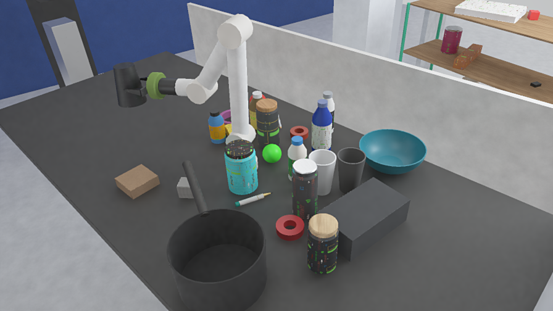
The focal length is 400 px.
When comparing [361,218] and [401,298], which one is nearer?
[401,298]

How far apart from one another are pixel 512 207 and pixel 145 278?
91.3 centimetres

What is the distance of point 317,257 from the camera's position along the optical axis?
0.85 m

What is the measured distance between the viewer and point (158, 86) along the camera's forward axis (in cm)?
112.5

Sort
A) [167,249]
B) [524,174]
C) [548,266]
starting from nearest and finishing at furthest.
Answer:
1. [167,249]
2. [548,266]
3. [524,174]

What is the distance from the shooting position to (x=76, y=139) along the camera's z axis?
54.00 inches

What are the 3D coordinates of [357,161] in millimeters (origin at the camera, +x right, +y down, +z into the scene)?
(218, 16, 1085)

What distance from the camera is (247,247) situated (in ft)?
3.11

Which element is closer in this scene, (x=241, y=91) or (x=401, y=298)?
(x=401, y=298)

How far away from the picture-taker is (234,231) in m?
0.94

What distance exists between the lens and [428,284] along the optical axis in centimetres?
85.5

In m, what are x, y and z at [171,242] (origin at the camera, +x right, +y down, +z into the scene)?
(-0.218, 0.180, 0.836)

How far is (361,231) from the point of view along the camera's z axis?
2.916 feet

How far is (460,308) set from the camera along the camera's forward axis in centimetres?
80.7

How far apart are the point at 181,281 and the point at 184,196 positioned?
36.3cm

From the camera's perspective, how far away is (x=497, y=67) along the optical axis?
1.70 metres

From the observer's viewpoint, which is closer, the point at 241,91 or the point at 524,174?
the point at 241,91

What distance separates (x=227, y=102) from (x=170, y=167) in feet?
1.39

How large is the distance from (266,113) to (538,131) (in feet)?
2.47

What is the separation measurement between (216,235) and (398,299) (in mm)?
421

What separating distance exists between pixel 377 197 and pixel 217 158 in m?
0.51

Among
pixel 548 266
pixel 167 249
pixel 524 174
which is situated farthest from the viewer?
pixel 524 174

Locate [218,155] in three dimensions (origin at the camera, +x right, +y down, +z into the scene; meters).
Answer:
(-0.183, -0.001, 1.266)
